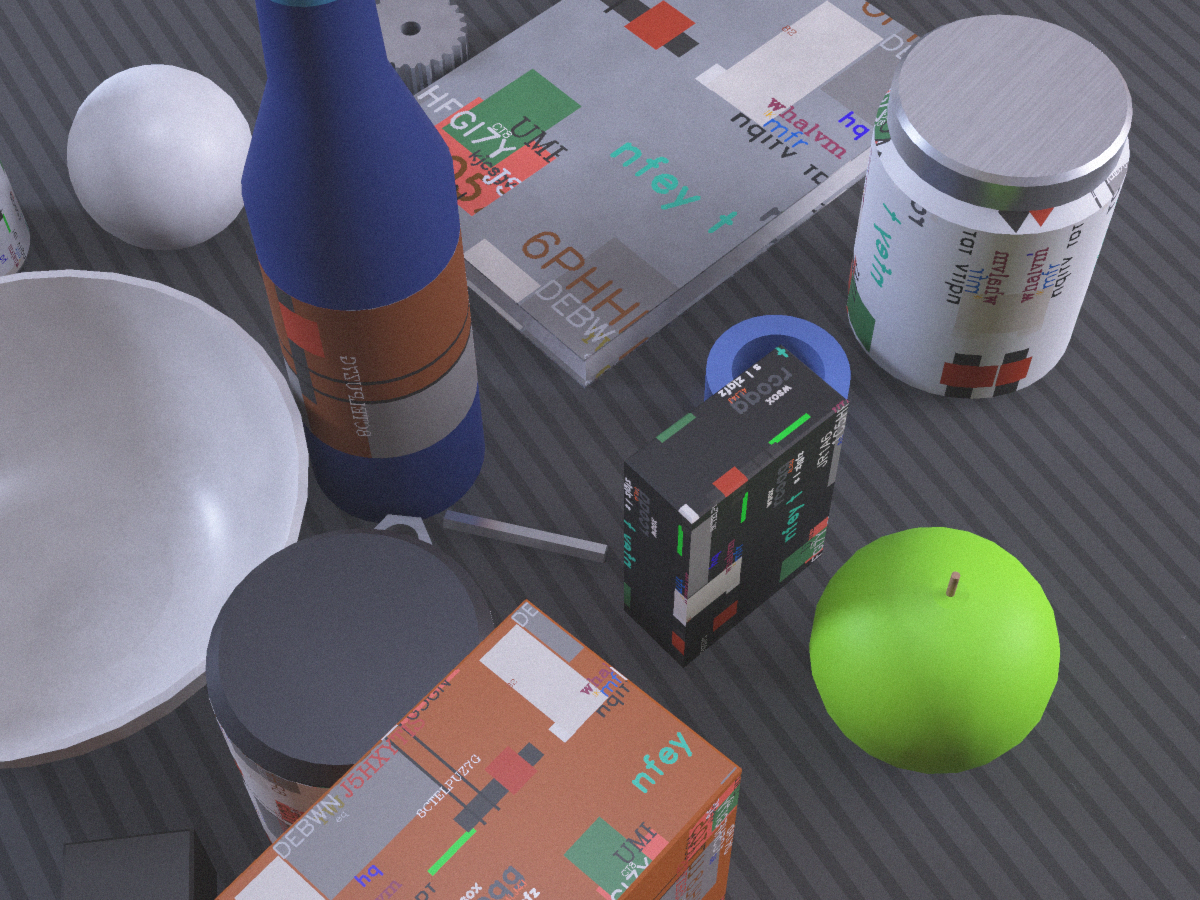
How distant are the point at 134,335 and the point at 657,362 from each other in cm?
18.1

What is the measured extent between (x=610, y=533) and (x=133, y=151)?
0.21m

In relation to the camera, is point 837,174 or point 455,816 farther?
point 837,174

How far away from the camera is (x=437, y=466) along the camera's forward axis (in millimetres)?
583

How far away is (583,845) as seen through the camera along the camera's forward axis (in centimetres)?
36.2

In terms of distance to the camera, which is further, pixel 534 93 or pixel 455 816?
pixel 534 93

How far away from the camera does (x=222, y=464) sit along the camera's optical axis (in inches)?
23.41

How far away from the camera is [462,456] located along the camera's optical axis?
1.942ft

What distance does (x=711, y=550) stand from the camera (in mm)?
521

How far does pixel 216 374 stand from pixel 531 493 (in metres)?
0.11

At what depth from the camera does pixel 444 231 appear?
506mm

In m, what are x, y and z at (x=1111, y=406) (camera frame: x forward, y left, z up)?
(0.627, -0.179, 0.015)

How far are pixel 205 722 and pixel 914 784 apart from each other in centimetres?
22.1

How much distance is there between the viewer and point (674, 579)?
1.746ft

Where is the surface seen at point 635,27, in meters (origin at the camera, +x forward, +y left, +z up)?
(0.712, -0.014, 0.168)

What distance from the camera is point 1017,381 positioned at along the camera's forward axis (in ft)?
2.03

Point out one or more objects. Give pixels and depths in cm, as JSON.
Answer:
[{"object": "jar", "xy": [986, 203], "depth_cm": 54.6}, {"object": "box", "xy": [730, 503], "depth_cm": 50.8}]

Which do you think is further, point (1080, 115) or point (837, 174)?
point (837, 174)
